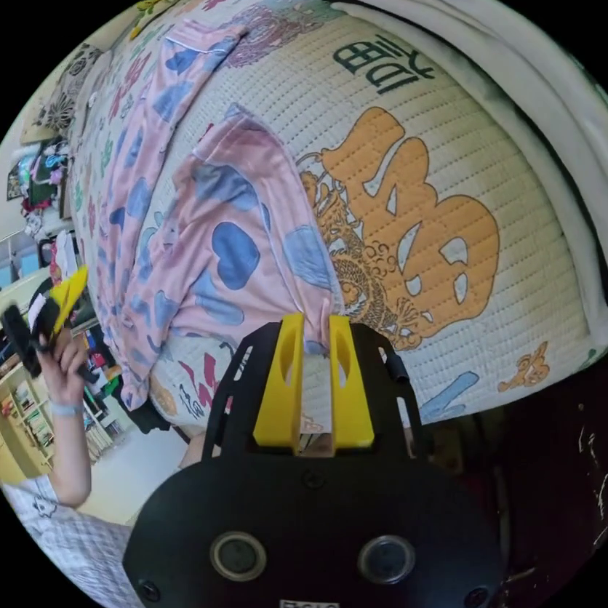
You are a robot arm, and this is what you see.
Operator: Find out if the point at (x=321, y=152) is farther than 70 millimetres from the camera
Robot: yes
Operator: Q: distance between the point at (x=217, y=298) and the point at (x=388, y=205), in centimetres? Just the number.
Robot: 18.1
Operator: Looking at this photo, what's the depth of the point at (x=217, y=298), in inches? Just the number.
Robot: 8.2
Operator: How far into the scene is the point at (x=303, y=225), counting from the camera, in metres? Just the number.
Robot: 0.144
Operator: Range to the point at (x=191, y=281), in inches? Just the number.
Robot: 8.4
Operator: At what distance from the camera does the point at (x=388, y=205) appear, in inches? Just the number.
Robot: 4.6
